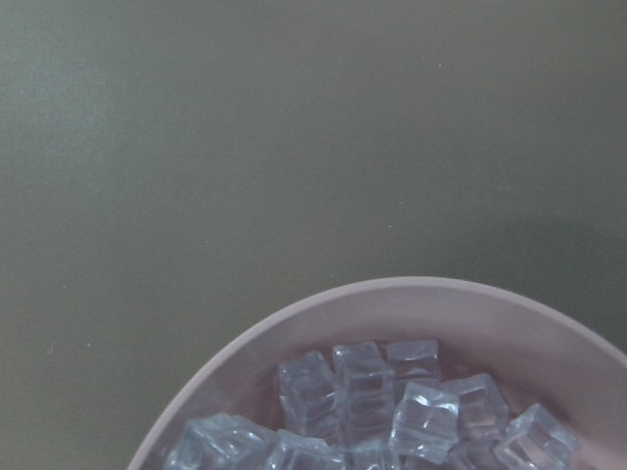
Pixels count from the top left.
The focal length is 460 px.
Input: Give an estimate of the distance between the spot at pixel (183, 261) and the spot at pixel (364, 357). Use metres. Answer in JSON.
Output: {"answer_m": 0.121}
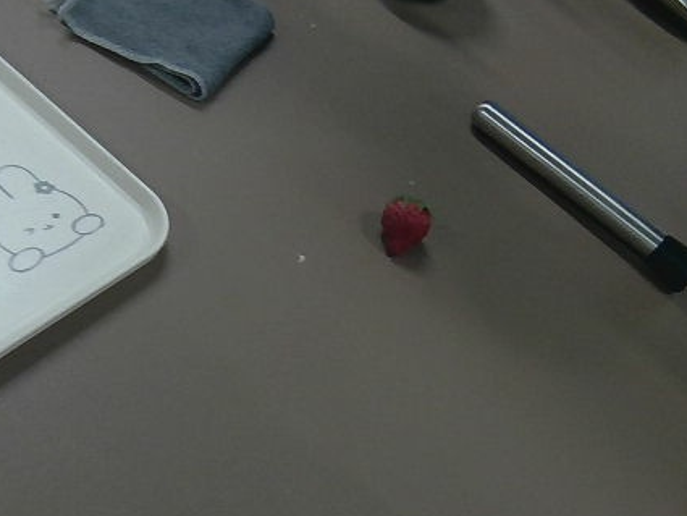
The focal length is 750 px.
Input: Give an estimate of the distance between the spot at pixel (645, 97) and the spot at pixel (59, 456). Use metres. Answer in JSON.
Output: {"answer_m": 0.649}
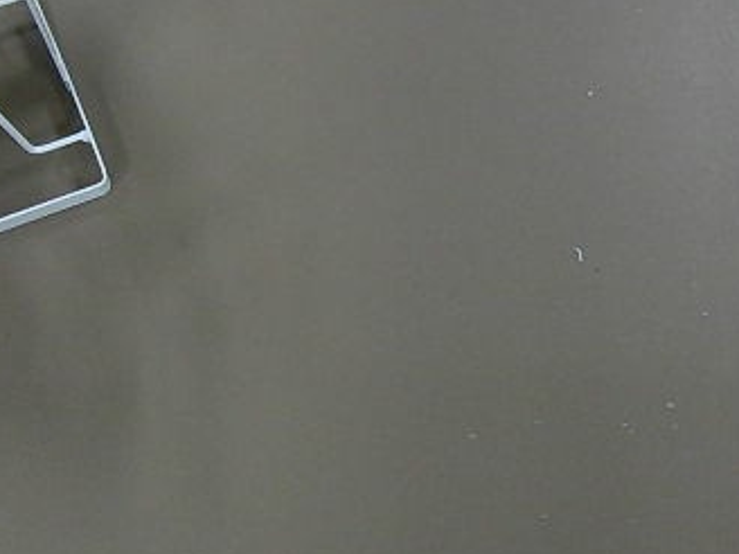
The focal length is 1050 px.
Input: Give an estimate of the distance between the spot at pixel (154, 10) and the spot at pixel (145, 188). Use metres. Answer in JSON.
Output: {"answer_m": 0.093}
